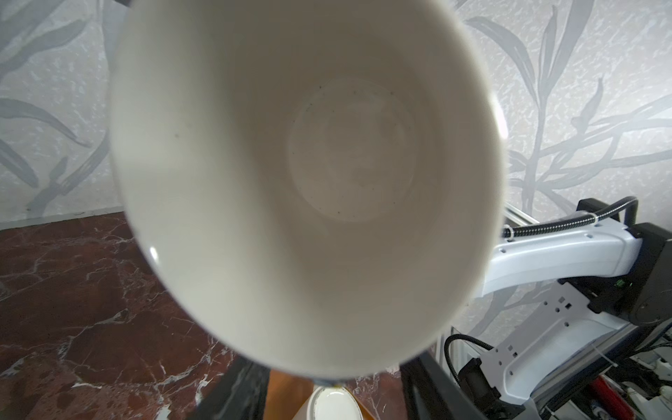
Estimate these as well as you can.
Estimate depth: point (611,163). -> ~53.1 centimetres
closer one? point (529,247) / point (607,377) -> Point (529,247)
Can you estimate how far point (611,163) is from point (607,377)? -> ~51.3 centimetres
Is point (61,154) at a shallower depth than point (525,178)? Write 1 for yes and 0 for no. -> 1
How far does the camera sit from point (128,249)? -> ~43.4 centimetres
